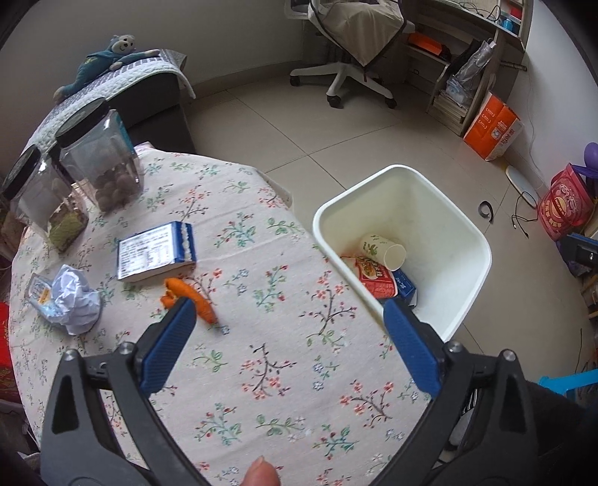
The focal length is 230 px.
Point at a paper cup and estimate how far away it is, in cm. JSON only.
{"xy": [382, 250], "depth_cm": 39.9}
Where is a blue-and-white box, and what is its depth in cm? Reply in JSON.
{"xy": [155, 254], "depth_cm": 22.9}
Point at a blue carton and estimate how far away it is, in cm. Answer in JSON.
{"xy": [405, 286], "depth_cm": 43.7}
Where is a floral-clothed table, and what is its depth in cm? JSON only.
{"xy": [261, 299], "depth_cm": 22.5}
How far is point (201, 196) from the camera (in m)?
0.296
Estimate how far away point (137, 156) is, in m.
0.315
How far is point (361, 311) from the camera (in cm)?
21.6
